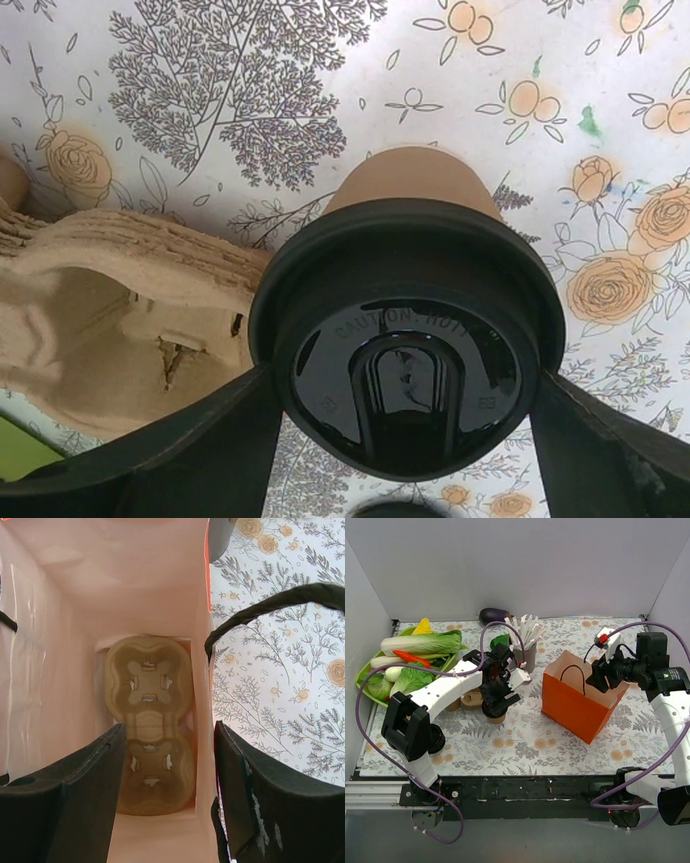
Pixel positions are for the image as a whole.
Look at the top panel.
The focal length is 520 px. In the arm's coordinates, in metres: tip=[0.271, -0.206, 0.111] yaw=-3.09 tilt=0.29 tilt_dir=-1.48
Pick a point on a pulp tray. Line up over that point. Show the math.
Pulp tray: pixel (106, 310)
Where the gripper would land: (406, 376)
Gap right in the picture ≈ -0.126 m
Gap up in the picture ≈ -0.019 m (as if seen from straight overhead; perspective puts the point's pixel above the landing spot)
Picture right, in the arm's axes = (cos(yaw), sin(yaw)) = (cos(-3.09), sin(-3.09)) = (-0.999, -0.052)
Picture up, in the arm's axes = (-sin(yaw), cos(yaw)) = (0.052, -0.999)
Move = gap right × picture right + gap up × picture up = -0.126 × (-0.999, -0.052) + (-0.019) × (0.052, -0.999) = (0.125, 0.026) m
New position = tip + move = (0.271, -0.206) + (0.125, 0.026) = (0.396, -0.180) m
Distance to move = √(0.125² + 0.026²) = 0.128 m
Already lined up (within 0.02 m)? 0.128 ≥ 0.02, so no
